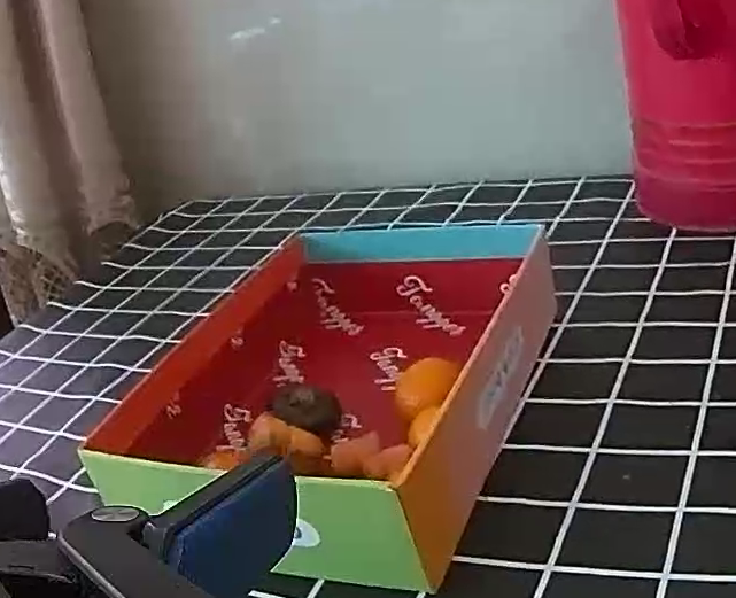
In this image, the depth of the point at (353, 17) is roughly 0.76 m.
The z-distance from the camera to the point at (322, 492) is 0.31 m.
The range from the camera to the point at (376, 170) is 0.81 m.
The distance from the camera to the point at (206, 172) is 0.91 m.
